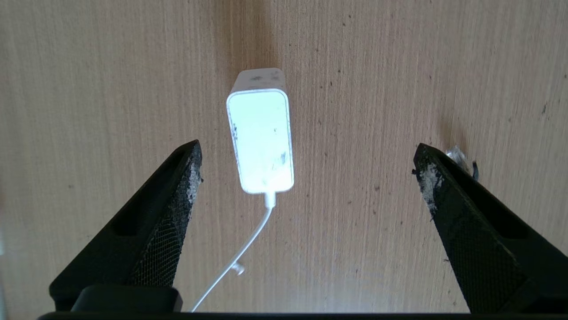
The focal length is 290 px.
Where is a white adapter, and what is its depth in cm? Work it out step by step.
Pixel: (257, 100)
Edge pixels: (231, 134), (289, 128)
Span in pixels = √((289 - 231)² + (134 - 128)²) = 58 px
Actual span ≈ 2.7 cm
Depth = focal length · actual span / span in pixels = 290 · 2.7 / 58 = 13.5 cm
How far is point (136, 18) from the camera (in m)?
0.187
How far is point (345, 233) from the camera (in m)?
0.213
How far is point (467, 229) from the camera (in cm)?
8.2
